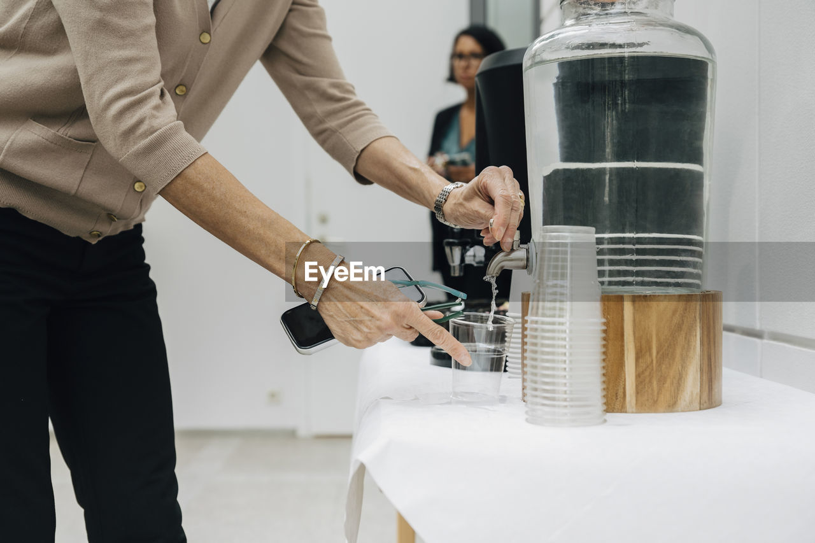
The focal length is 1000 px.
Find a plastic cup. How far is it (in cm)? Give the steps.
Location: (481, 356)
Endpoints: (474, 403), (486, 313)
Size in pixels = √((486 − 474)² + (403 − 313)²) = 91 px
Actual size ≈ 9.3 cm
Depth = focal length × actual size / size in pixels = 1000 × 9.3 / 91 = 102.2 cm
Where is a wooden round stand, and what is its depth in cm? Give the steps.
Location: (662, 351)
Endpoints: (523, 314), (721, 356)
Size in pixels = √((721 − 523)² + (356 − 314)²) = 202 px
Actual size ≈ 19.6 cm
Depth = focal length × actual size / size in pixels = 1000 × 19.6 / 202 = 97.0 cm
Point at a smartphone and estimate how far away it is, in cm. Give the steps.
Location: (316, 328)
Endpoints: (288, 337), (419, 287)
Size in pixels = √((419 − 288)² + (337 − 287)²) = 140 px
Actual size ≈ 14.4 cm
Depth = focal length × actual size / size in pixels = 1000 × 14.4 / 140 = 102.9 cm
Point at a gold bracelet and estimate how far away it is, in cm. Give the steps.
Location: (296, 264)
Endpoints: (294, 293), (310, 237)
Size in pixels = √((310 − 294)² + (293 − 237)²) = 58 px
Actual size ≈ 5.7 cm
Depth = focal length × actual size / size in pixels = 1000 × 5.7 / 58 = 98.3 cm
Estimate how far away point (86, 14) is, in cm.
95.8
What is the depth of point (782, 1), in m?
1.095
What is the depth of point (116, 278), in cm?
112.7
